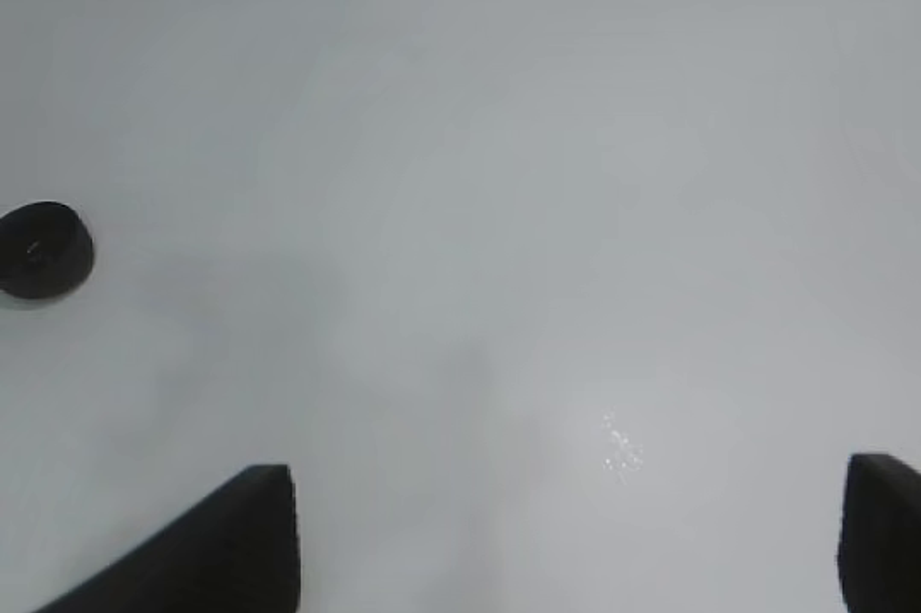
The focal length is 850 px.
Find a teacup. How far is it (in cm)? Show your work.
Pixel: (43, 248)
Opposite edges: (47, 202), (47, 301)
Size in pixels = 301 - 202 = 99 px
Real size ≈ 4.9 cm
Depth = focal length * real size / size in pixels = 850 * 4.9 / 99 = 42.1 cm
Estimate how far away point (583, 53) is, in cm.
52.0
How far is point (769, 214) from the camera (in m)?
0.45
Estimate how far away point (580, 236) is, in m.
0.44
